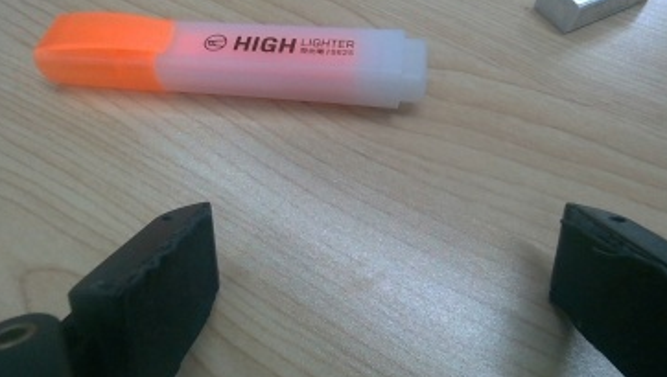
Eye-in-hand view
If you measured from the camera, would the surface at 56,331 or the surface at 391,113 be closer?
the surface at 56,331
Based on this photo, what's the distance between the surface at 391,113 and the orange highlighter at 227,57, in m? Round it.
0.05 m
Of the surface at 474,374 and the surface at 152,138, is the latter farther from the camera? (Y/N)
Y
I'm checking: the orange highlighter at 227,57 further than 0.2 m from the camera? (Y/N)
N
Of the surface at 321,260 and the surface at 37,70, which is a longer way from the camera?
the surface at 37,70
How far does the camera sit from the surface at 459,78, in m? Round it.
0.13 m
What's the distance between the surface at 37,70 and the surface at 459,78, in m? Round it.
0.14 m
